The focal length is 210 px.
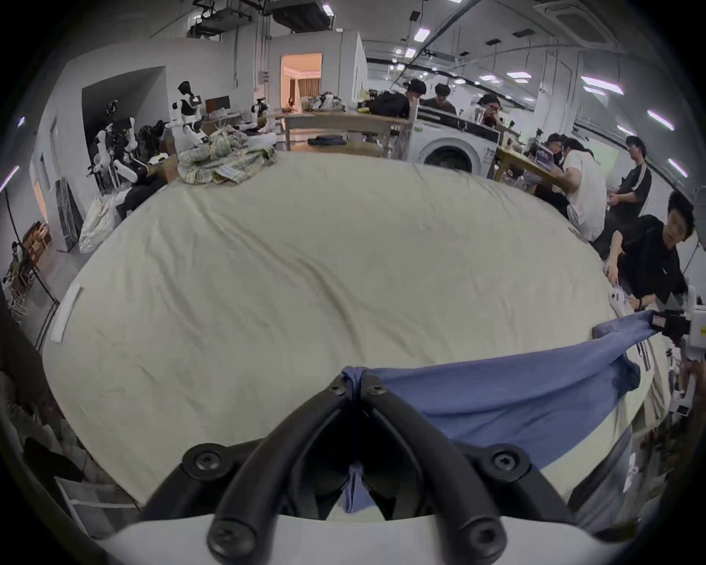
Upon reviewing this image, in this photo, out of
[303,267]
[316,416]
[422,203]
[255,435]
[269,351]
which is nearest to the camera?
[316,416]

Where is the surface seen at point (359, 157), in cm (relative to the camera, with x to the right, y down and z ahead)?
(2.2, -51.3, 76.1)

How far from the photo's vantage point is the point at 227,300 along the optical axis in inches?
9.43

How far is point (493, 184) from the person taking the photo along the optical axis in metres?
0.78

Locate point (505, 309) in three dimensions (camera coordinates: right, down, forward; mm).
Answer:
(233, 40, 267)

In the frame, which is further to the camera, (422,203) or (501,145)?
(501,145)

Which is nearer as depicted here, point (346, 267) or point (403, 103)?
point (346, 267)

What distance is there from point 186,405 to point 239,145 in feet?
2.79

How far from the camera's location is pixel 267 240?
0.33m

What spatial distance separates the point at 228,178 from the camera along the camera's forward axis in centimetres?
48.4

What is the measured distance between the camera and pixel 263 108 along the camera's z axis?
2.38 meters

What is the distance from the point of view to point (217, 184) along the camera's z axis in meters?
0.49

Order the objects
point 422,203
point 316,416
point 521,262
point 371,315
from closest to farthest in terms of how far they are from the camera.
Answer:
point 316,416 → point 371,315 → point 521,262 → point 422,203

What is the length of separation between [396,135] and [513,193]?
879mm

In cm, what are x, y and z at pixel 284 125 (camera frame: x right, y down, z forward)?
(-49.8, -113.8, 117.7)

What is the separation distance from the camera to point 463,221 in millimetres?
438

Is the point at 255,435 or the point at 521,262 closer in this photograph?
the point at 255,435

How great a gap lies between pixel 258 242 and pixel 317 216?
12.7cm

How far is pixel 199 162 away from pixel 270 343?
2.484 feet

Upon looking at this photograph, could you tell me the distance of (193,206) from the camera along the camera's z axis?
401mm

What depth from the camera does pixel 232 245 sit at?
0.31 metres

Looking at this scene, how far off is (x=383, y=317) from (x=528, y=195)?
3.893 ft

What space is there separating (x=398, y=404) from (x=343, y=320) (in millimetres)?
164
